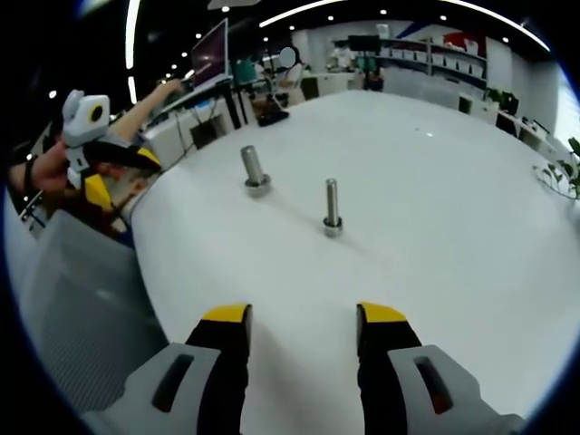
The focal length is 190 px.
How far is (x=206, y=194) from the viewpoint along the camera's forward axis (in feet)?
0.965

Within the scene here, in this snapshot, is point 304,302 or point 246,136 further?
point 246,136

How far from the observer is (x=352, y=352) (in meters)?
0.111

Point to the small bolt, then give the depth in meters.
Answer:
[332, 206], 0.167 meters

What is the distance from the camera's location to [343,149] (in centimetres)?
32.6

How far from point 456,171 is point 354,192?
0.676 ft

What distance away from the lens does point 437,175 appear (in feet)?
0.772

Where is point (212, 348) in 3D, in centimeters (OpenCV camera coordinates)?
(-3.5, 5.3, 6.1)

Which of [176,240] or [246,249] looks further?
[176,240]

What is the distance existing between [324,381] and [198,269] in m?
0.166

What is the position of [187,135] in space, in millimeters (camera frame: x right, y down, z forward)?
(-1177, -920, 1687)

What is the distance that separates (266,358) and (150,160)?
0.292 m

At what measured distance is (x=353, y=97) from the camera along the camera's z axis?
70.6cm

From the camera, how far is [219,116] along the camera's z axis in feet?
5.969

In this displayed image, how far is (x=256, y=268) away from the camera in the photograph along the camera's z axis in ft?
0.585

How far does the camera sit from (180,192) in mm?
321

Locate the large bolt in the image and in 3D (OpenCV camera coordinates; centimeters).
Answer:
(253,169), at (-5.4, -6.4, 23.3)

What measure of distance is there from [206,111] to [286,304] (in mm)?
2208

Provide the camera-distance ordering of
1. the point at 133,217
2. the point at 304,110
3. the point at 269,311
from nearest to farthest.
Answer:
the point at 269,311 → the point at 133,217 → the point at 304,110
